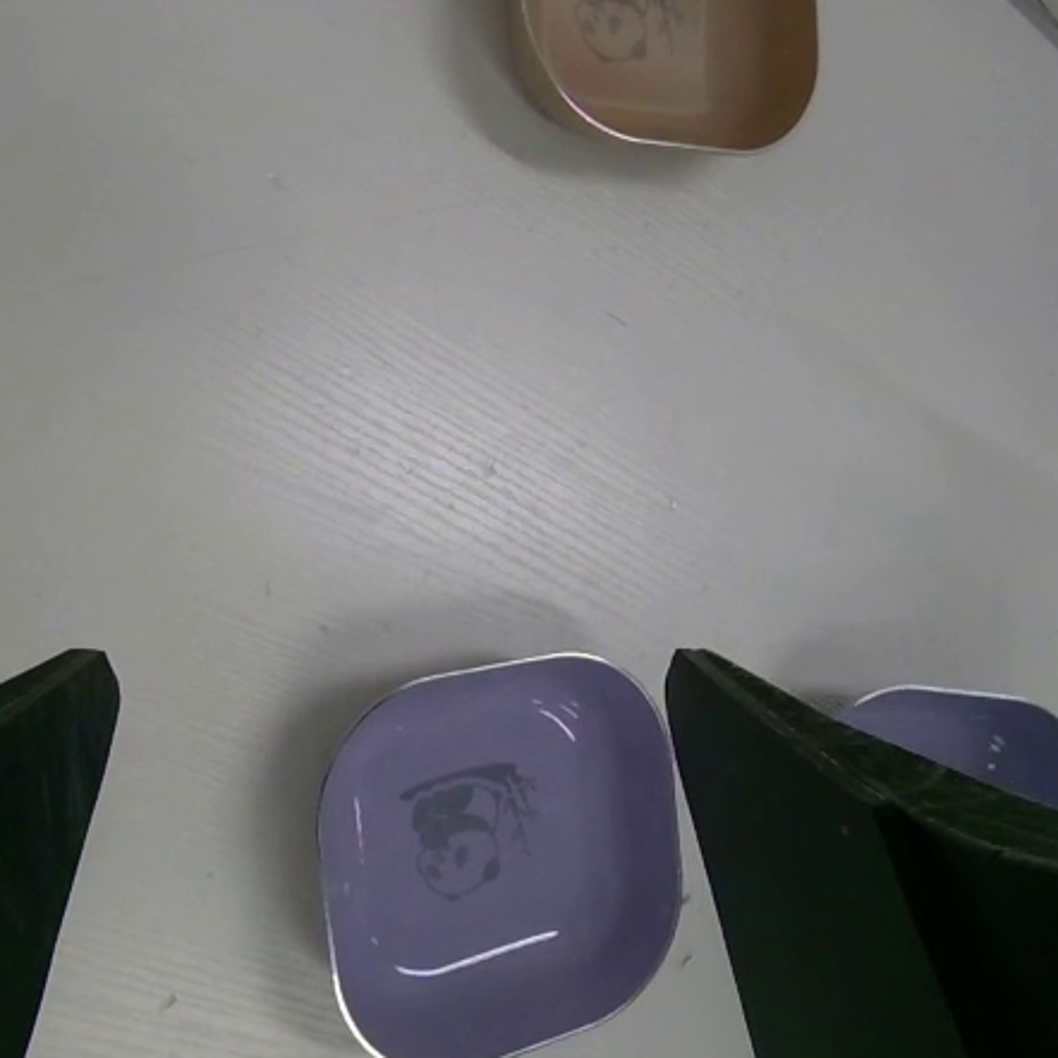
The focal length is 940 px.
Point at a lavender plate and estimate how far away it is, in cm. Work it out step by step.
Location: (499, 810)
Endpoints: (478, 671), (525, 1048)
Span in the image = sqrt((525 - 478)^2 + (1048 - 671)^2) = 380 px
Actual span: about 14.1 cm
Depth = focal length * actual span / span in the image = 940 * 14.1 / 380 = 34.9 cm
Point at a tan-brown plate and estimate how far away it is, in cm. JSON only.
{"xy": [700, 63], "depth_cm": 40.2}
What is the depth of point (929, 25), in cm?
45.9
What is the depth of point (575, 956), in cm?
37.4
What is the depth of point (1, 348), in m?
0.30
